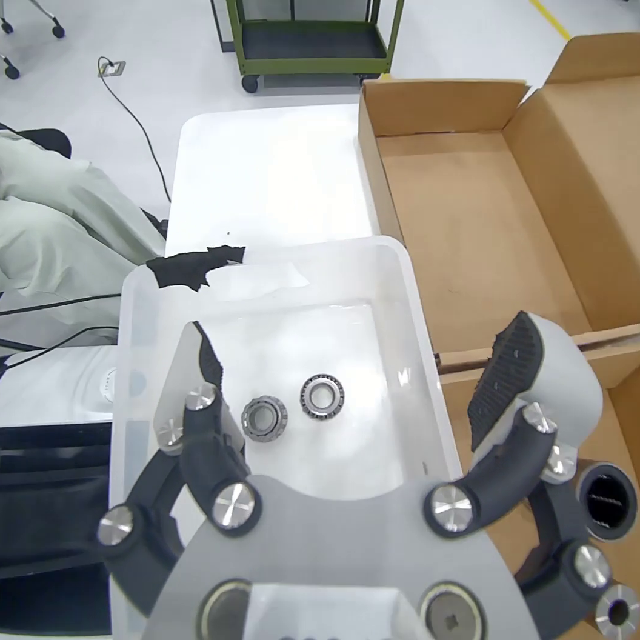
Planning a pinch grasp on the bearing at [263, 420]: how wide is it (centimetres)? Roughly is fine. Just the number.
4
Estimate depth: the bearing at [263, 420]. Measure in centimetres. Roughly is fine. Just the number.
25
